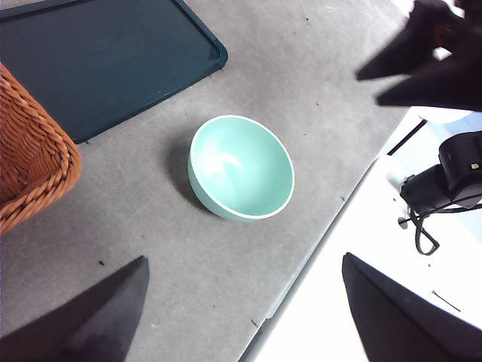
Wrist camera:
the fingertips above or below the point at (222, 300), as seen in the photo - above
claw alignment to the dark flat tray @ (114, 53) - 6 inches to the left, 3 inches up
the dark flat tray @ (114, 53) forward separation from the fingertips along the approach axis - 13 inches
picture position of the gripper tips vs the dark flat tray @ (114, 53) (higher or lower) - lower
